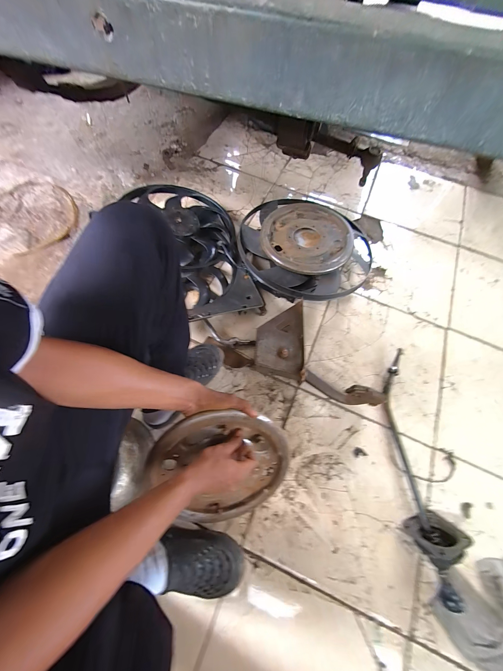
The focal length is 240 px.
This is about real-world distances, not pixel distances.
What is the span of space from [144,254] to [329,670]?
85.3cm

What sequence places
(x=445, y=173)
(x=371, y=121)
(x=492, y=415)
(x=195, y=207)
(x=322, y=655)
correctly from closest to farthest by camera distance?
(x=371, y=121) → (x=322, y=655) → (x=492, y=415) → (x=195, y=207) → (x=445, y=173)

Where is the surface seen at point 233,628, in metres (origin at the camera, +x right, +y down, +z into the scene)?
(-0.037, 0.590, 0.478)

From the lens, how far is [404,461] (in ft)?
2.041

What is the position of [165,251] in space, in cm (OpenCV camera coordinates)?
(-13.6, -13.3, 37.6)

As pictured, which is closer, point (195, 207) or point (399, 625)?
point (399, 625)

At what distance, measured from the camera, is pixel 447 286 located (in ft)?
2.648

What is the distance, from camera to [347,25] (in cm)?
27.2

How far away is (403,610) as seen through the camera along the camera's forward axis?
1.673 ft

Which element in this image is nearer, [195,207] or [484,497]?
[484,497]

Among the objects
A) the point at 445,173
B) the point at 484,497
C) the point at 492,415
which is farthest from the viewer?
the point at 445,173

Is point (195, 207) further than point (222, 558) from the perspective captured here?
Yes

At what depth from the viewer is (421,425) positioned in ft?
2.148

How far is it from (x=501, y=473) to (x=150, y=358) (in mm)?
896

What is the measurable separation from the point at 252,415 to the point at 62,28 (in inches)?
26.96

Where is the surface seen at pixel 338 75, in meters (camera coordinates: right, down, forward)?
(0.114, -0.340, 0.311)

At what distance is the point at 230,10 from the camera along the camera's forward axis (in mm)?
294

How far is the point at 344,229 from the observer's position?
2.481 feet

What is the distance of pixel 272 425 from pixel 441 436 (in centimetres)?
50.3

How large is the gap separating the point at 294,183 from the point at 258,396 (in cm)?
88.9

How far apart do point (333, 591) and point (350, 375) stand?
1.617ft

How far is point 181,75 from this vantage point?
0.359 meters

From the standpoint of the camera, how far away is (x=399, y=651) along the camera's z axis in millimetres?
484
